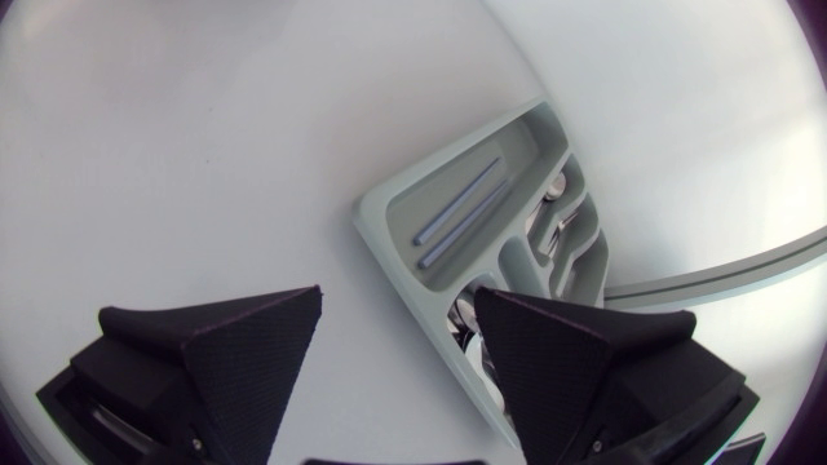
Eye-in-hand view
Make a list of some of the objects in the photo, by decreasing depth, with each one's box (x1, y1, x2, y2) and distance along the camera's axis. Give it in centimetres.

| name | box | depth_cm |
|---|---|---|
| gray cutlery tray | [354, 98, 609, 447] | 28.3 |
| metal spoon | [454, 292, 479, 333] | 22.4 |

